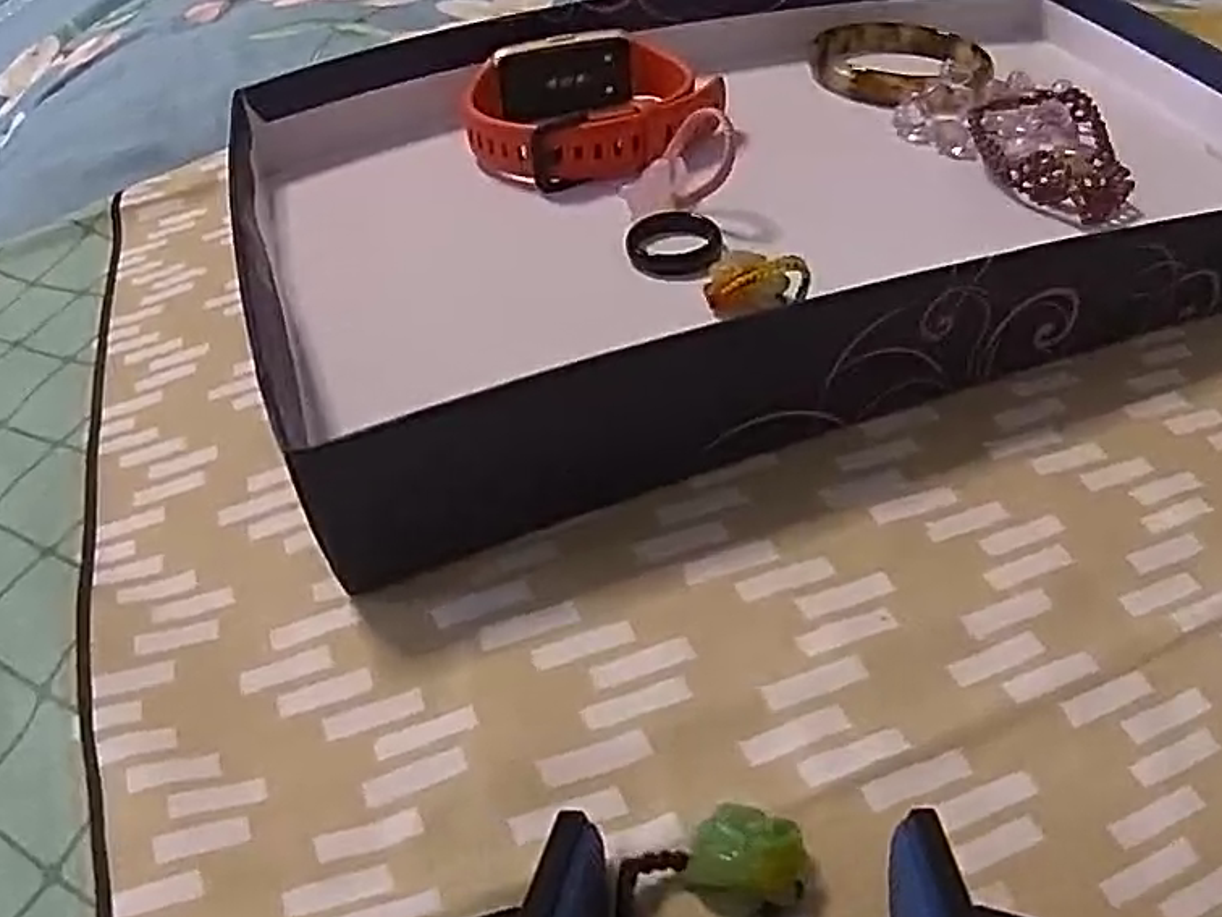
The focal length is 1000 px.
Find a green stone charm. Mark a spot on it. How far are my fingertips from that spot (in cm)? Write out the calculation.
Where the fingertips would meet: pixel (742, 849), depth ≈ 13.1 cm
Green stone charm: pixel (745, 849), depth ≈ 12.2 cm
Ahead = object depth - fingertip depth = 12.2 - 13.1 = -0.9 cm
Right of the fingertips ≈ 0.0 cm
Down from the fingertips ≈ -0.2 cm
Straight-line distance = √(ahead² + right² + down²) = √((-0.9)² + 0.0² + (-0.2)²) = 0.9 cm
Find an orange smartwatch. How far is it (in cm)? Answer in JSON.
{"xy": [556, 141], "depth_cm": 23.2}
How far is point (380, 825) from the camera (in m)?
0.131
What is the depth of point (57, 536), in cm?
16.6
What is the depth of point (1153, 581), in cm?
16.3
